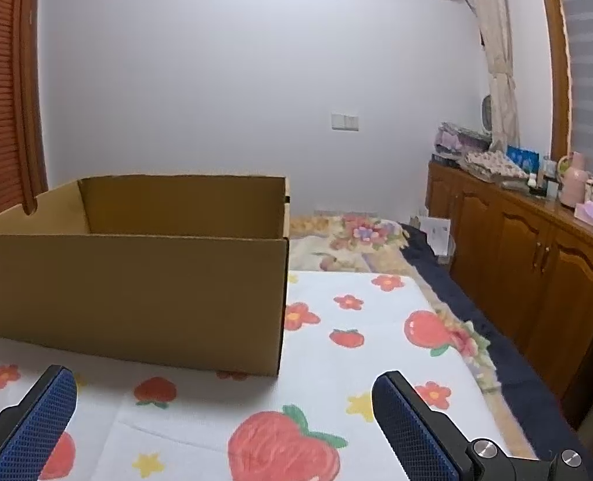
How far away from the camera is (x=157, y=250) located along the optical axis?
0.234 m

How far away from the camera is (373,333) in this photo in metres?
0.351

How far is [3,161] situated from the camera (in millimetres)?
907

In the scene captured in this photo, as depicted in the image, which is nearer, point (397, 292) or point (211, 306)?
point (211, 306)

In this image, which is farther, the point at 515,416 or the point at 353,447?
the point at 515,416

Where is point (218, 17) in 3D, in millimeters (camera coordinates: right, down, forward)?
(-391, -1332, 1784)

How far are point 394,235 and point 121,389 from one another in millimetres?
1288

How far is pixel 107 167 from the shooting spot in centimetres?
202.2

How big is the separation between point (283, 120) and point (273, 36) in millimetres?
520

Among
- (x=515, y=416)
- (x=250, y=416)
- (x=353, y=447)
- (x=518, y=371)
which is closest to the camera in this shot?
(x=353, y=447)

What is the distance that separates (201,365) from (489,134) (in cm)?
225.7

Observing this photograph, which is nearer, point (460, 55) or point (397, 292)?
point (397, 292)

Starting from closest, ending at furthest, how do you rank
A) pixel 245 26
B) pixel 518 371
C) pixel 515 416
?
pixel 515 416, pixel 518 371, pixel 245 26

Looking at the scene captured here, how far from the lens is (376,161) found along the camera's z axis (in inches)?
86.45

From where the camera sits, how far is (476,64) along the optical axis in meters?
2.003

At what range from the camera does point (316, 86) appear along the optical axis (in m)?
2.000

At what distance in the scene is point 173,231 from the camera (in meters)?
0.469

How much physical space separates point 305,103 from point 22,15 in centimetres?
157.1

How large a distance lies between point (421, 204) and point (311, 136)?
869 millimetres

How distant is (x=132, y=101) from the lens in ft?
6.228

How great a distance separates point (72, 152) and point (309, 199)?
1.582m

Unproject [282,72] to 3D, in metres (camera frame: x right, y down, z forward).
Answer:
(-0.045, -0.989, 1.953)

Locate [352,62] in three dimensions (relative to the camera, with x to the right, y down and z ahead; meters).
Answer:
(0.377, -1.069, 1.964)
